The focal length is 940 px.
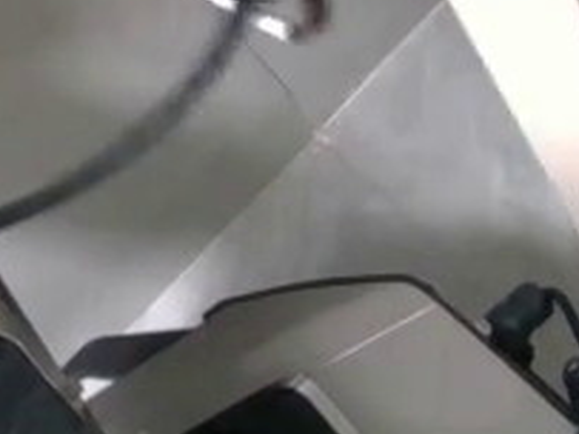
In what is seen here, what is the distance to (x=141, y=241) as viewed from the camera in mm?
961

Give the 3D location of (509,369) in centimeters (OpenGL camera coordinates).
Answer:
(12.2, -8.6, -55.0)

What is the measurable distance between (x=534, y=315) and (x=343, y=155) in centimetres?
39.2

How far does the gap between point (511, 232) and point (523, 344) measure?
0.26m

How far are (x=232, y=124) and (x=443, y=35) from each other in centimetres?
22.9

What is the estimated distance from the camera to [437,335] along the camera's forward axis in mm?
580

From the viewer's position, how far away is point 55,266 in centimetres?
92.5

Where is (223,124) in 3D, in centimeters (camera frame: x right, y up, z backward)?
(-6.8, 9.3, -92.8)

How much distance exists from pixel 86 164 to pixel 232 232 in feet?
0.63

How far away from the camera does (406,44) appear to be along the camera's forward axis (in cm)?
97.0

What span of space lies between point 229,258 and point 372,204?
16.4 centimetres

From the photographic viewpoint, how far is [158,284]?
100.6 centimetres

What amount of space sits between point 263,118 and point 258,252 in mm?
137

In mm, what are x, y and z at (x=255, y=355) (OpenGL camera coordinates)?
(-26, -96, -653)

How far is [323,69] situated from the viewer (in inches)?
37.58

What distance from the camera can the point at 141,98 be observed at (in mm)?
861

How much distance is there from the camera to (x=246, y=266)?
96.0 cm

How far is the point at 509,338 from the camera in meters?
0.58
